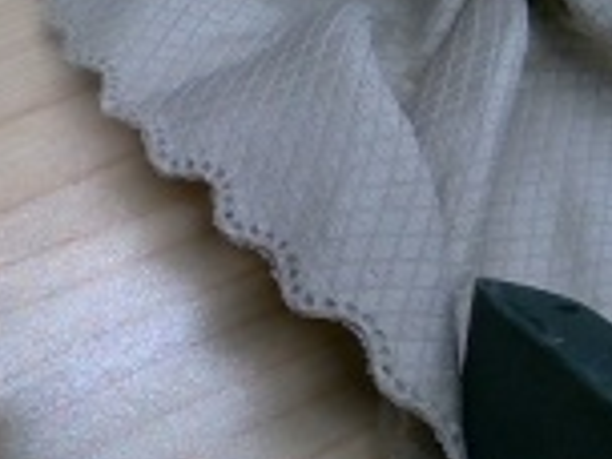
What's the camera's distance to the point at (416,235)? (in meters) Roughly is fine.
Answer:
0.10
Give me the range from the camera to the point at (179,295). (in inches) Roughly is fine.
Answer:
5
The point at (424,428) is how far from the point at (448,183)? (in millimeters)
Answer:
30
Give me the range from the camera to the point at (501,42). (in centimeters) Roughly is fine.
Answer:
13
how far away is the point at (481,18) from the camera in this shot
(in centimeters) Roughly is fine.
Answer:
13
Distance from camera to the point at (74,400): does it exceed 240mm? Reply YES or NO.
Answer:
NO.
